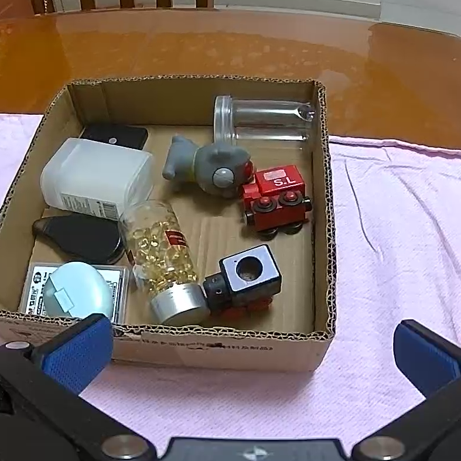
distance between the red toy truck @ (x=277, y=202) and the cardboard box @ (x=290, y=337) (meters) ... 0.123
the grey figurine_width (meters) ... 0.039
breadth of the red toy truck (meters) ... 0.049
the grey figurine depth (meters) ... 0.343
